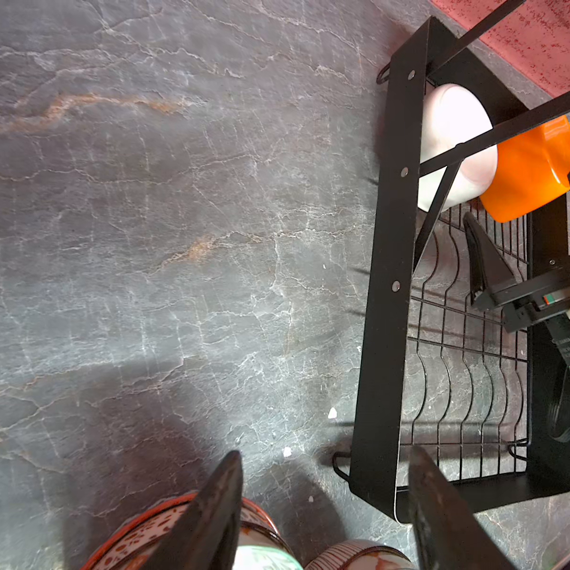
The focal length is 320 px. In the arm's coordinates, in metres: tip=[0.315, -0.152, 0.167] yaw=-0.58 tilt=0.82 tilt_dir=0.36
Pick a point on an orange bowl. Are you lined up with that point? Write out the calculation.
Orange bowl: pixel (536, 159)
Spot straight below the gripper: (202, 394)
Error right in the picture: about 0.307 m
Error up in the picture: about 0.211 m
Picture right, in the arm's axes = (cos(yaw), sin(yaw)) = (cos(-0.58), sin(-0.58)) = (0.836, -0.548)
Picture up, in the arm's axes = (-sin(yaw), cos(yaw)) = (0.548, 0.836)
Move = error right * picture right + error up * picture up = 0.307 * (0.836, -0.548) + 0.211 * (0.548, 0.836) = (0.372, 0.008) m
New position = tip + move = (0.315, -0.152) + (0.372, 0.008) = (0.687, -0.144) m
Length of the move = sqrt(0.372^2 + 0.008^2) = 0.372 m
Lined up (within 0.02 m)? 0.372 >= 0.02, so no
